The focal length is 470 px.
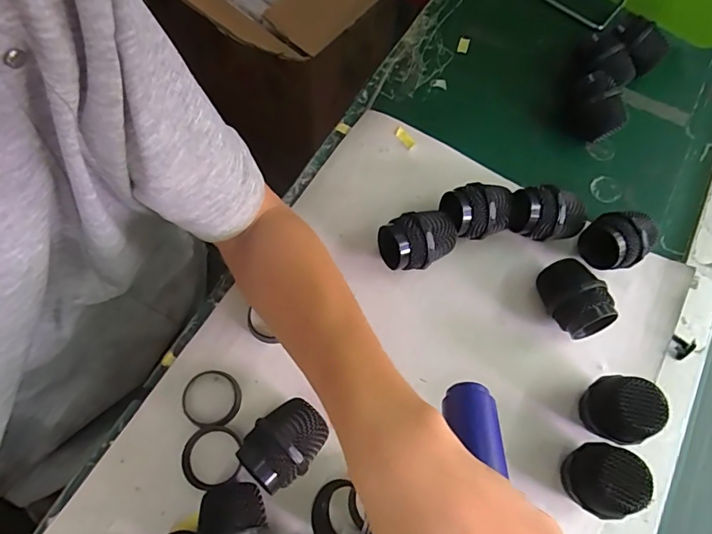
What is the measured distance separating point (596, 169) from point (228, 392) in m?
0.41

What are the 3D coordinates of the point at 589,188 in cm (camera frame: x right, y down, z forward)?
(22.9, -7.7, 46.1)

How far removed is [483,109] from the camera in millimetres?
496

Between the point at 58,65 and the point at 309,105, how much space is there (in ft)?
2.45

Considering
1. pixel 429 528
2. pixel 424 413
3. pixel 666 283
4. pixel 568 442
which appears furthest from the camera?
pixel 666 283

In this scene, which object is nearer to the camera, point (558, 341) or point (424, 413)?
point (424, 413)

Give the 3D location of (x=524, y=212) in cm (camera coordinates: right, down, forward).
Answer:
(14.7, -4.8, 40.7)

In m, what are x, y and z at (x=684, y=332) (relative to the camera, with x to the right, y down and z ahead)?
(0.282, 0.056, 0.403)

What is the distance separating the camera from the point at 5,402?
358 mm

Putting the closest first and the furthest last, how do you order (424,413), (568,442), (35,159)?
(424,413)
(35,159)
(568,442)

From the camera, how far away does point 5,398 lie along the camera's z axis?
357mm

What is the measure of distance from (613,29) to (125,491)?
0.62 metres

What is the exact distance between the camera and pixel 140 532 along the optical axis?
0.33 m

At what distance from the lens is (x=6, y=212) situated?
0.27m

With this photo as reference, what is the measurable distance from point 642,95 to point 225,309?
1.591 ft

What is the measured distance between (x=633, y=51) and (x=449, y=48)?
18.8 centimetres

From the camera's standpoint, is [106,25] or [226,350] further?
[226,350]

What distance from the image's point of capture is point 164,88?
272 millimetres

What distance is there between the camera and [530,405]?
379mm

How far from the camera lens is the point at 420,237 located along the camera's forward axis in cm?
37.9

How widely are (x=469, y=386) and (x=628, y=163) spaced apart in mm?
327

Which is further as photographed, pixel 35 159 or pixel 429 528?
pixel 35 159

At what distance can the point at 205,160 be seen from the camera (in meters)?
0.29
